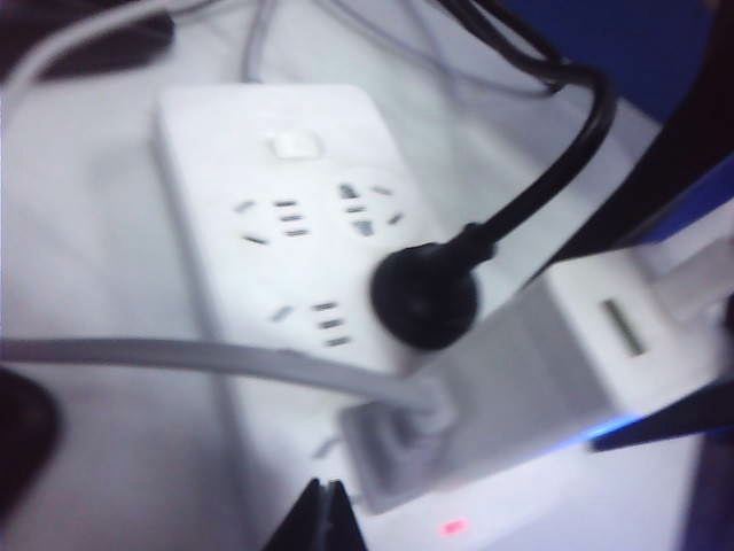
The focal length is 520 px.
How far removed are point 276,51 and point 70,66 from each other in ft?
0.314

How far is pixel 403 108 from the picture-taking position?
27.8 cm

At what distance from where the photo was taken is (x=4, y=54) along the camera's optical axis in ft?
0.630

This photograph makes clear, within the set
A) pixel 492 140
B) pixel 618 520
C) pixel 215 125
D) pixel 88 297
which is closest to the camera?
pixel 88 297

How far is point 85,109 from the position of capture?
0.206 meters

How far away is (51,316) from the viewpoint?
0.160 metres

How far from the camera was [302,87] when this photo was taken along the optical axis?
8.70 inches

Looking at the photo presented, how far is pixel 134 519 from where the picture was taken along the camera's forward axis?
14.1cm

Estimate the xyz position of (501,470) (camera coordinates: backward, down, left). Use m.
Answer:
(-0.120, 0.044, -0.029)

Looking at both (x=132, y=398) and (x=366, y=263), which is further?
(x=366, y=263)

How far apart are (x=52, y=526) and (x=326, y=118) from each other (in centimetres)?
16.5

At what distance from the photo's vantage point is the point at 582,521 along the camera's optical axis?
24.1 cm

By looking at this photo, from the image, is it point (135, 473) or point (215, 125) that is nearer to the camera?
point (135, 473)

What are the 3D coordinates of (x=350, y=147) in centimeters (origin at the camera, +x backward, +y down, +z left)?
(-21.0, -5.2, 1.1)

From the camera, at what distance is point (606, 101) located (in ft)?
0.473

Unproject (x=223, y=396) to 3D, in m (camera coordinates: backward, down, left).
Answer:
(-0.166, 0.038, 0.049)

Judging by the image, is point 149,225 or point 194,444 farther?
point 149,225

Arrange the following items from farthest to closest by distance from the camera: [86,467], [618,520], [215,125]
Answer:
[618,520], [215,125], [86,467]

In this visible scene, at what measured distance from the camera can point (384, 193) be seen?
0.667 ft

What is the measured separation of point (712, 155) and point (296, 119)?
14.7cm

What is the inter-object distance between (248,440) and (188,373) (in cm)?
3.7

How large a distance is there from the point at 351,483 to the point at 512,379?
0.058m

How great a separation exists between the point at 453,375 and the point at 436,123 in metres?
0.189
